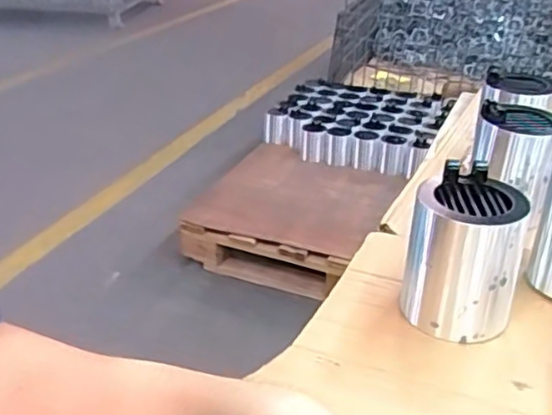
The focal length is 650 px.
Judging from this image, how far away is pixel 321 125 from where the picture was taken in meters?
2.330

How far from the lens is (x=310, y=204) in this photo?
205.4cm

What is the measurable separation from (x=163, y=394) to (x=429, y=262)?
0.347 metres

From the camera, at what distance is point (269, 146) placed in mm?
2429

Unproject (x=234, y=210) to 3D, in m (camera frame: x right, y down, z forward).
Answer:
(-0.126, 0.010, 1.990)

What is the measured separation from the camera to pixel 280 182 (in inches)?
82.95

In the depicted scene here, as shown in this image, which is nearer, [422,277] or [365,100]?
[422,277]

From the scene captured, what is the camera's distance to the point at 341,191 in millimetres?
2111

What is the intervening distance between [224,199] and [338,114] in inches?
25.48

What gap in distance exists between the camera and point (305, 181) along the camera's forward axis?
2.149 metres

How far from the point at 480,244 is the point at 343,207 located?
1568 millimetres

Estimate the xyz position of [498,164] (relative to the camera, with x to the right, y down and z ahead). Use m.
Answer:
(0.235, -0.045, 0.684)

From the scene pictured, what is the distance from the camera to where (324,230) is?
73.62 inches

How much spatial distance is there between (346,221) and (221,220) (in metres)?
0.374

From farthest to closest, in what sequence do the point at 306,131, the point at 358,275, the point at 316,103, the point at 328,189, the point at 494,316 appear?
the point at 316,103, the point at 306,131, the point at 328,189, the point at 358,275, the point at 494,316

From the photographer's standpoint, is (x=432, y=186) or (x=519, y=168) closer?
(x=432, y=186)

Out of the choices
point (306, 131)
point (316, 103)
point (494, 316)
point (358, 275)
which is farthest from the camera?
point (316, 103)

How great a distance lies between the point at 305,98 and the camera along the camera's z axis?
2.635m

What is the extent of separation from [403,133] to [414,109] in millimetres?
259

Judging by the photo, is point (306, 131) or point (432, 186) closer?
point (432, 186)

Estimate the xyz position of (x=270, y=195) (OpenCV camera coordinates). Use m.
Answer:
(-0.017, -0.038, 2.093)

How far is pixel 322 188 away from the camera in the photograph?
83.36 inches

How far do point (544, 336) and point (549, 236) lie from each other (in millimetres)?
95
